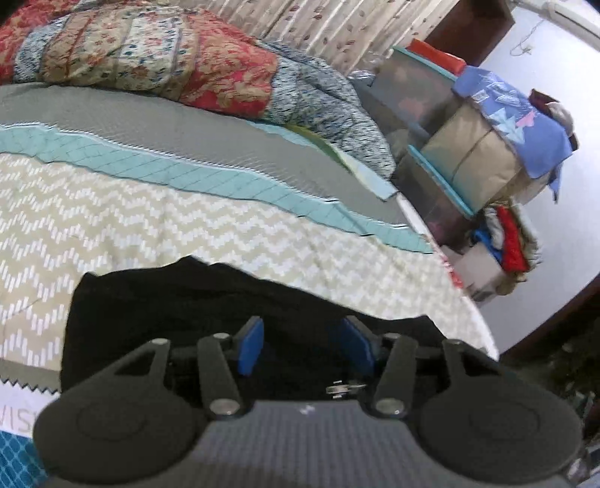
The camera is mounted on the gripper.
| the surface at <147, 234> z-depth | 10.8 in |
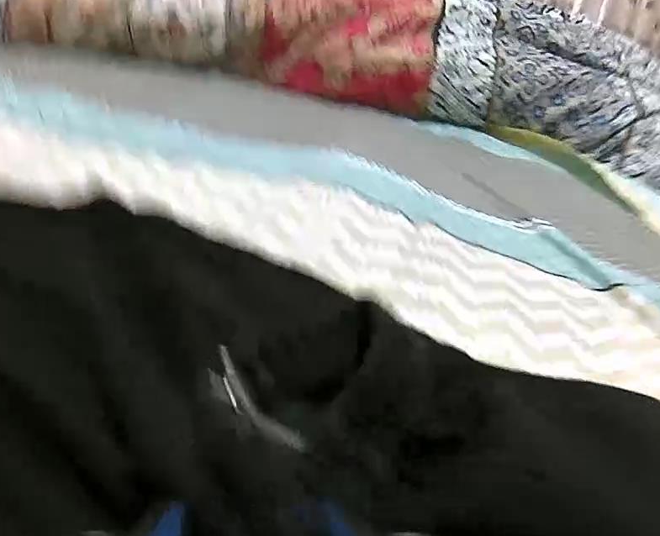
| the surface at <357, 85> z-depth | 31.3 in |
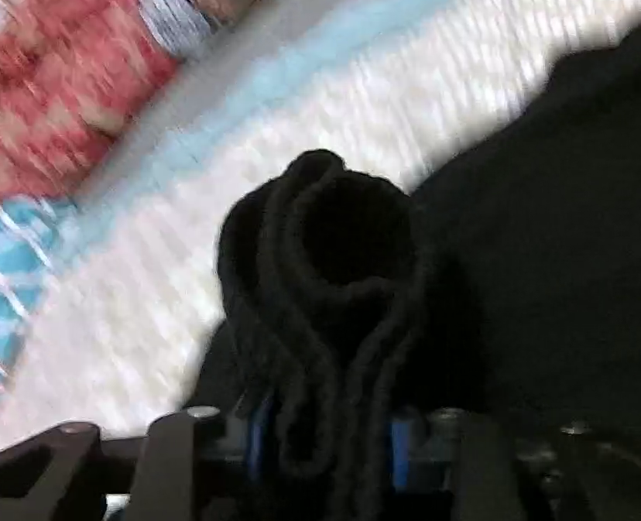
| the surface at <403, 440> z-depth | 3.7 in |
